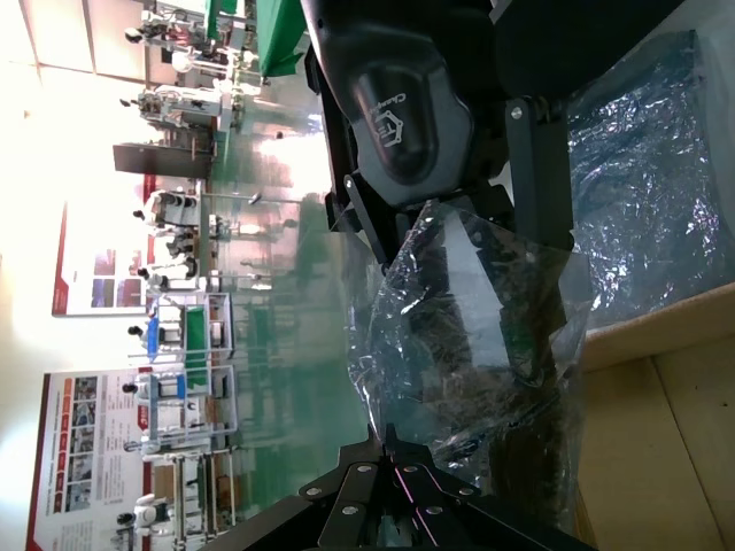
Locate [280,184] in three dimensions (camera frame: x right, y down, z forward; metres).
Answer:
(-0.825, -0.879, 4.450)

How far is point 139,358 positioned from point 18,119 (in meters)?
3.950

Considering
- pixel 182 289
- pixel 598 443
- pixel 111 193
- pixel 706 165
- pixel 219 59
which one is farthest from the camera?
pixel 111 193

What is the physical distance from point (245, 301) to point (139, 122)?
3.721m

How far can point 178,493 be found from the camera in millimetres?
5645

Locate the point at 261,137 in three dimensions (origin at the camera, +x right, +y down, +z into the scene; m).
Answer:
(-1.140, -1.505, 4.972)

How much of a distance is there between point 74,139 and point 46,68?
104.9cm

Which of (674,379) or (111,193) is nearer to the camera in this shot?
(674,379)

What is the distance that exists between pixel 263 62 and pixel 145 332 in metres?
5.567

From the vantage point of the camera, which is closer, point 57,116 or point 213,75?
point 213,75

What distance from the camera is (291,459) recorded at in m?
4.171

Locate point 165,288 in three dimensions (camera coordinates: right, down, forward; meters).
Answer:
(-2.754, 0.214, 6.233)

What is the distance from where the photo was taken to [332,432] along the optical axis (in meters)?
3.322

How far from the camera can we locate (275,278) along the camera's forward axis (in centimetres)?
467.4

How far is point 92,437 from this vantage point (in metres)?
6.141

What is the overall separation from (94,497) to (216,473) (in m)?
1.767

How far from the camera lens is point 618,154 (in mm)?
395

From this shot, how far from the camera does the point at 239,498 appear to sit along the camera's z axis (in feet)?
19.009

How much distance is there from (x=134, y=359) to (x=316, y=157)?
15.390ft

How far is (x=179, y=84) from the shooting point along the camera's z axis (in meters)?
6.352

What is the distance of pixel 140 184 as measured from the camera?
23.694ft

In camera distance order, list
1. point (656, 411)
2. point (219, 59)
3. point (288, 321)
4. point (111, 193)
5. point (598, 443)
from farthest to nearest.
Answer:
point (111, 193)
point (219, 59)
point (288, 321)
point (598, 443)
point (656, 411)

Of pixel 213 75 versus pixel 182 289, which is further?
pixel 182 289
